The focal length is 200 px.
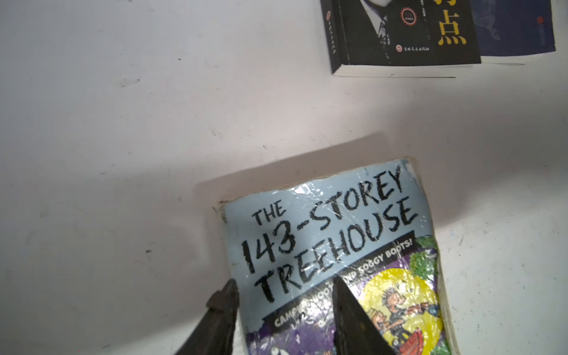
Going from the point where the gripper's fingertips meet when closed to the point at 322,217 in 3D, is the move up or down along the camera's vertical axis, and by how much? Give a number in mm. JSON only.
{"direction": "up", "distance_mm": 27}

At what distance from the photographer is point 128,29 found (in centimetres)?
12.0

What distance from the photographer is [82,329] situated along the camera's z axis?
0.104m

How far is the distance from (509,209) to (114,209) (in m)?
0.337

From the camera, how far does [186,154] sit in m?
0.122

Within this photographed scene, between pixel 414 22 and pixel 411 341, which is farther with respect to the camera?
pixel 414 22

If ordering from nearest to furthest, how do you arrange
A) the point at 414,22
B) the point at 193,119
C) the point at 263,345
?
the point at 263,345, the point at 193,119, the point at 414,22

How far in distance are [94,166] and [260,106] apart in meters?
0.102

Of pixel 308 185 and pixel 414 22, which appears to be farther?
pixel 414 22

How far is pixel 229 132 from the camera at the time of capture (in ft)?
0.428

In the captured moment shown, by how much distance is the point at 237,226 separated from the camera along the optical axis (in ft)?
0.344

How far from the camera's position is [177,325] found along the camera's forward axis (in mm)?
115

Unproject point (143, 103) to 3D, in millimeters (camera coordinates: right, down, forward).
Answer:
(-83, -40, 117)

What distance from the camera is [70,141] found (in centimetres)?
10.6

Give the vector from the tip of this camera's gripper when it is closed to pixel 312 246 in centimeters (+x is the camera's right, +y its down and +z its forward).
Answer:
(1.7, -1.2, 1.9)

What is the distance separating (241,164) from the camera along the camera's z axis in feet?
0.429

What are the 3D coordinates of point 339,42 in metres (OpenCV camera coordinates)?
(0.045, -0.097, 0.154)

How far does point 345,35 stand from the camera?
0.511 ft

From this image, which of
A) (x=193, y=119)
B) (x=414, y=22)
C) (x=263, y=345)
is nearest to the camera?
(x=263, y=345)

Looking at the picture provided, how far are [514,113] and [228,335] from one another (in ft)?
1.125

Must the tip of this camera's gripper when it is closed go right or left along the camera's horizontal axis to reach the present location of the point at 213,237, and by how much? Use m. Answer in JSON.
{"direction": "left", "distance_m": 0.043}

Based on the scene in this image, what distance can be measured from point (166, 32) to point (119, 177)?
8.9 centimetres

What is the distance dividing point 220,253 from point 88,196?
0.077 meters

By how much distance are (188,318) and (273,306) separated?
0.173 feet

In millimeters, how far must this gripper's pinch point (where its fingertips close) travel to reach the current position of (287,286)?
17

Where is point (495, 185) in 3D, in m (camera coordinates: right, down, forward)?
(0.216, 0.009, 0.200)
